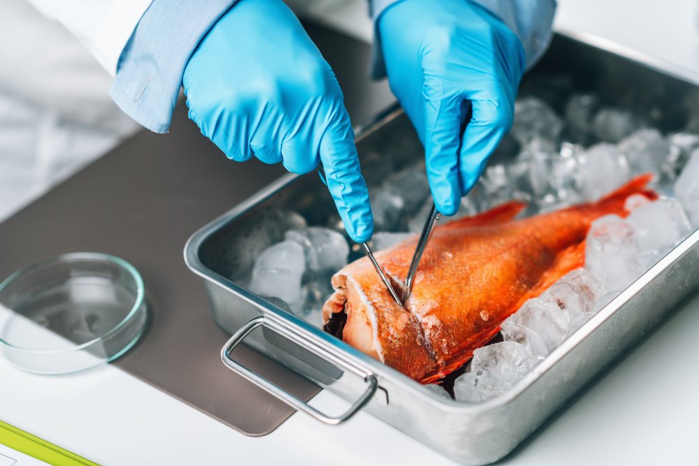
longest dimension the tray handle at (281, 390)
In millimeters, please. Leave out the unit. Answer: 81
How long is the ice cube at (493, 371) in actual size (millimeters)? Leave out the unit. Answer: 50
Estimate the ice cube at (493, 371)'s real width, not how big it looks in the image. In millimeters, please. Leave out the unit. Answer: 29
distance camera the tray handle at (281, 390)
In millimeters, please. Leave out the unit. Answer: 622
